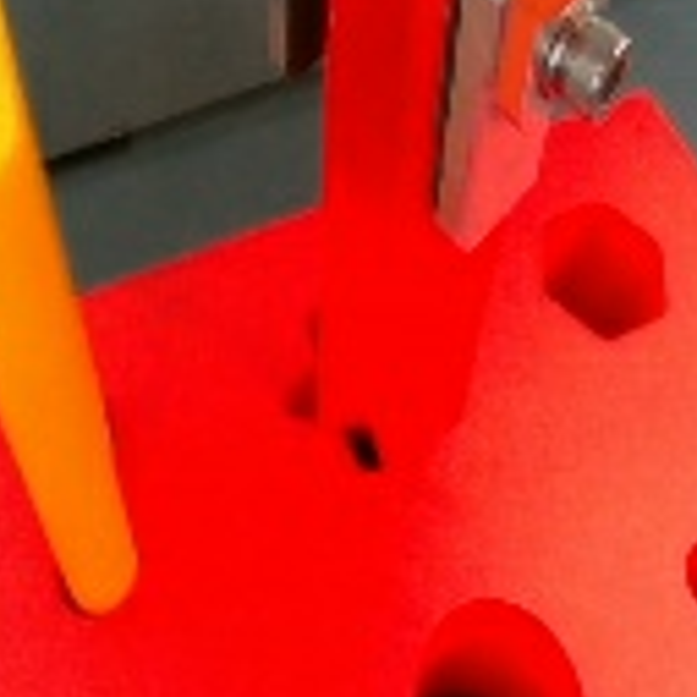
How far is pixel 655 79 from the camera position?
34.1cm

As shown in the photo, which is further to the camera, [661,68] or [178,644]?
[661,68]

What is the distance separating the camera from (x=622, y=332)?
25.9 cm

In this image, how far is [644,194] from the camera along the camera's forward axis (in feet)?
0.802

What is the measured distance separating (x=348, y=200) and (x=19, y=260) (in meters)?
0.059

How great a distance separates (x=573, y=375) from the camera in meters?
0.217

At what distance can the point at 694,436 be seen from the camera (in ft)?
0.695

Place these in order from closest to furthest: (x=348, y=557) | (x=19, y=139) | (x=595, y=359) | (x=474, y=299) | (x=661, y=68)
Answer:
(x=19, y=139)
(x=474, y=299)
(x=348, y=557)
(x=595, y=359)
(x=661, y=68)

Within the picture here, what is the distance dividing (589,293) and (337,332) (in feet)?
0.367

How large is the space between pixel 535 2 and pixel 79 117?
23.0cm

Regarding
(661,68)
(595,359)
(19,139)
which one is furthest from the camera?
(661,68)

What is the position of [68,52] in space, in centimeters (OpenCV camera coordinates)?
(-9.7, -7.7, 29.3)

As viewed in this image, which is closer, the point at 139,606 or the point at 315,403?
the point at 139,606

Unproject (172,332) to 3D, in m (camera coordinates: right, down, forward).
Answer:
(-0.044, -0.003, 0.217)

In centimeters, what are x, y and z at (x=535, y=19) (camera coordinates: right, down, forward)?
(2.3, -3.0, 10.2)

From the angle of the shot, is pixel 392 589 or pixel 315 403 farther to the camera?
pixel 315 403

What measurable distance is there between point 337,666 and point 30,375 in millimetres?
85

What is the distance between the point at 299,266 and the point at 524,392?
0.063 m

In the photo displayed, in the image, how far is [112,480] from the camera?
0.166 m

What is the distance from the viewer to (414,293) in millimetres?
160

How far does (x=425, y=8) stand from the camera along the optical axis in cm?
12.3

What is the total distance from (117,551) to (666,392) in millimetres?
135

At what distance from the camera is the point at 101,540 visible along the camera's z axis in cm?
16.9
